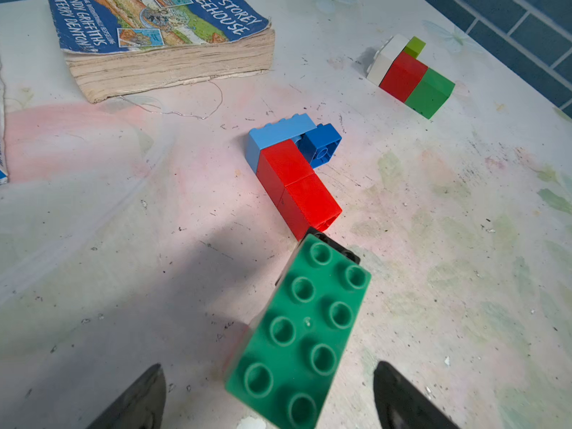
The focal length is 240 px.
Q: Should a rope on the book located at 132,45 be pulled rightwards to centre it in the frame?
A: yes
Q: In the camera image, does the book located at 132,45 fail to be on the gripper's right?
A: yes
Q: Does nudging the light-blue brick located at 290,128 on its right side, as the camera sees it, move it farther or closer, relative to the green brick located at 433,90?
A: farther
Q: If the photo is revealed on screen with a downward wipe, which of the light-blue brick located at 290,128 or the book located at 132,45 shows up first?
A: the book
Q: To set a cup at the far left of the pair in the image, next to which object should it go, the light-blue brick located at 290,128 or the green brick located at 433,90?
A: the light-blue brick
